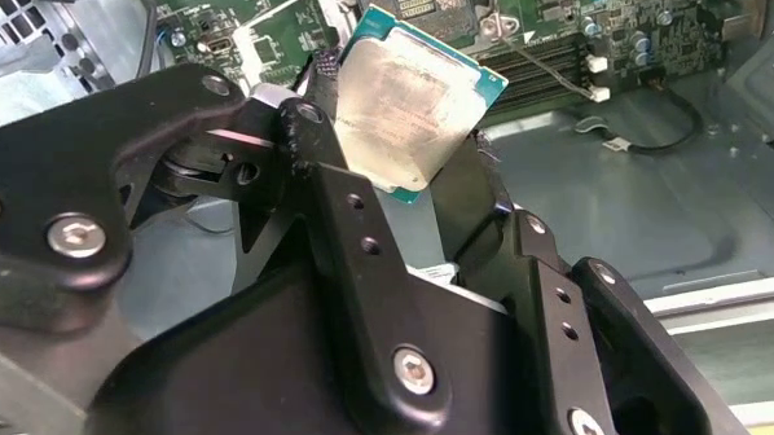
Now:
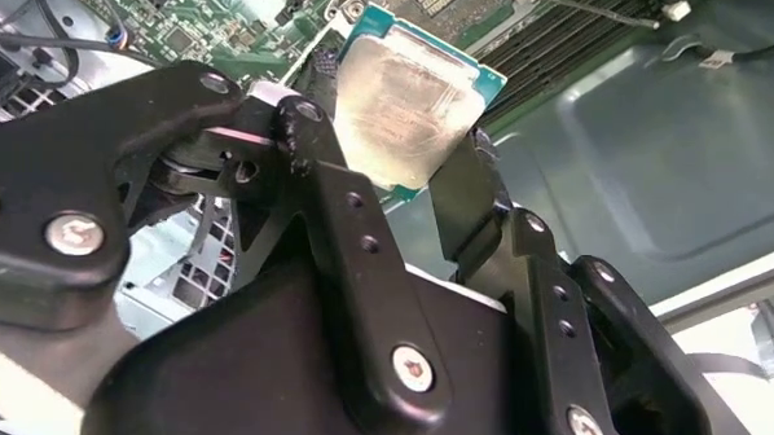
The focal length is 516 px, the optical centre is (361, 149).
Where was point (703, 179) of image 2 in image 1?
[582, 235]
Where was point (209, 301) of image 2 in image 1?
hidden
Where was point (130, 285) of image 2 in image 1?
hidden
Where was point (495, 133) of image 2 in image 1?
hidden
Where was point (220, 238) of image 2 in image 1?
hidden
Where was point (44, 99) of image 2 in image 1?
out of view
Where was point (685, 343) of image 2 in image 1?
hidden
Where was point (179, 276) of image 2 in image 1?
hidden
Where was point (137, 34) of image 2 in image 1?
out of view
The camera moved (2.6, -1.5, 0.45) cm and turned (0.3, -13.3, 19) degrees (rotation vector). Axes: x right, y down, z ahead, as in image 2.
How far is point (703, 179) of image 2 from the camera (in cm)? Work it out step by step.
Same point in image 1: (582, 235)
Lens distortion: small
Corrected for the turn = (582, 235) rotated by (-0.3, 13.3, -19) degrees = (761, 141)
Shift in x = 761 - 703 = 58 px
Pixels from centre = 761 - 361 = 400 px
Depth = (focal length * move right - pixels from centre * move ahead) / shift = (516 * 2.6 - 400 * 0.45) / 58 = (1341.6 - 180) / 58 = 1161.6 / 58 = 20.0 cm
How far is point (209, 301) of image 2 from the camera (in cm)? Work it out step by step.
Same point in image 1: hidden, so can't triangulate
Depth ~ 30.8 cm
